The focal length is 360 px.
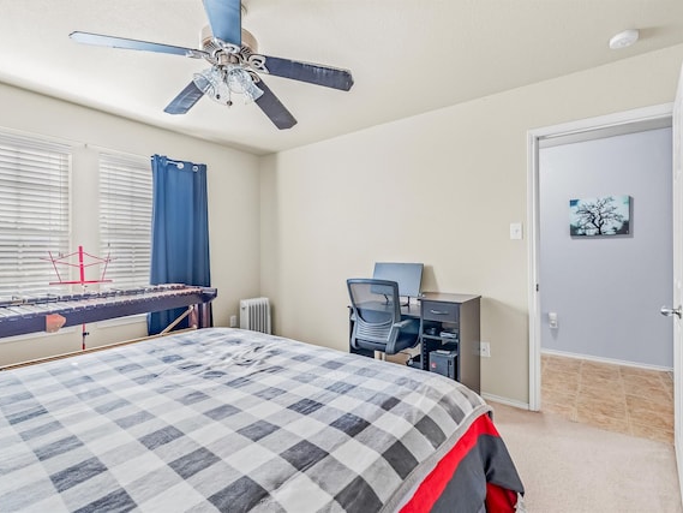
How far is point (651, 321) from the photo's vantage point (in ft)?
11.7

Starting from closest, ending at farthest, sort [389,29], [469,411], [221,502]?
[221,502] < [469,411] < [389,29]

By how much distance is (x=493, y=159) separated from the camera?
2.88 metres

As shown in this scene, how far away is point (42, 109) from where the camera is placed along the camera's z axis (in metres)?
2.81

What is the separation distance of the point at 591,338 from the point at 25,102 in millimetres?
5532

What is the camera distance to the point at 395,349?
2775mm

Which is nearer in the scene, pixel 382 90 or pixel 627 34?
pixel 627 34

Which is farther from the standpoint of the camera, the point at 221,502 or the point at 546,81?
the point at 546,81

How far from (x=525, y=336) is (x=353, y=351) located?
4.46 feet

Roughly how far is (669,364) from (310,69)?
4124 millimetres

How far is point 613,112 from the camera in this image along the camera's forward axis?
2427 mm

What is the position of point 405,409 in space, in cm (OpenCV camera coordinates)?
(22, 52, 125)

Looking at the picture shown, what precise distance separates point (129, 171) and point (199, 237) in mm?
879

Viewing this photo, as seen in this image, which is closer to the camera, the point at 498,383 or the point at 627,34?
the point at 627,34

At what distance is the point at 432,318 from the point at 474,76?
1.74m

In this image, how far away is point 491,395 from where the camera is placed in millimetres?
2926

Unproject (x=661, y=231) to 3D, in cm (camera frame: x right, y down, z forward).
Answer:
(306, -24, 352)

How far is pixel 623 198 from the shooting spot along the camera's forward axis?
368 cm

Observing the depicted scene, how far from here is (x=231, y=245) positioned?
4212mm

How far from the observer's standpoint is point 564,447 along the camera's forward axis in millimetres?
2197

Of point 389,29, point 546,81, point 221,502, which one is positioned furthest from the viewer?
point 546,81

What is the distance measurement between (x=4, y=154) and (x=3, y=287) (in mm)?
986

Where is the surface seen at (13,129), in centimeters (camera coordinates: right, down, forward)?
(-243, -94, 268)
